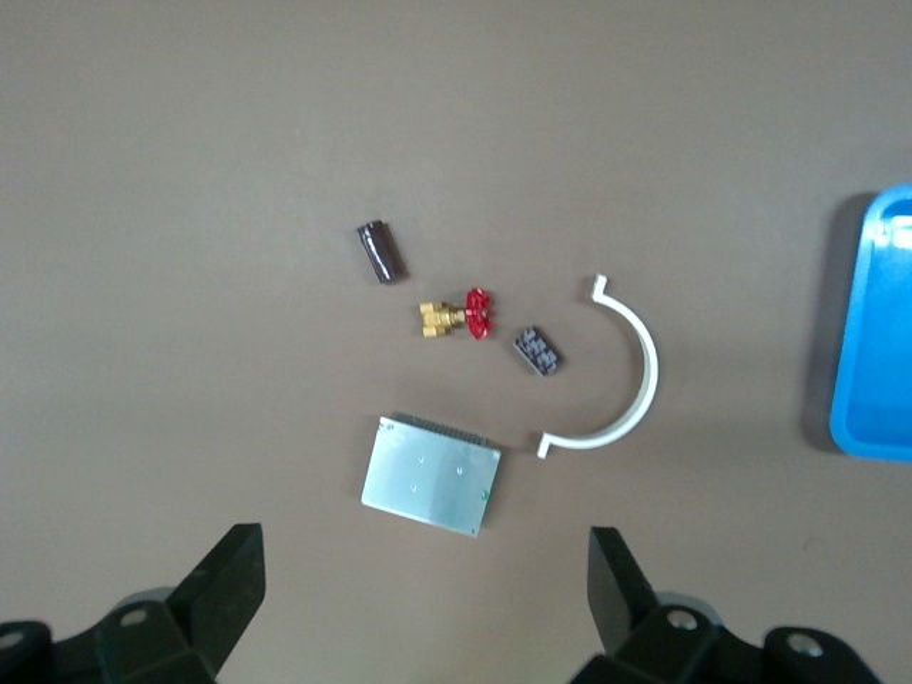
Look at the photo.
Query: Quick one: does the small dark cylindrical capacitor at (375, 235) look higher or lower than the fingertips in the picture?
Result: higher
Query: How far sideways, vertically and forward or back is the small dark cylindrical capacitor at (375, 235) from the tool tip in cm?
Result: 8 cm left, 14 cm up and 41 cm forward
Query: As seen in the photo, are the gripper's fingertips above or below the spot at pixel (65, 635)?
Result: above
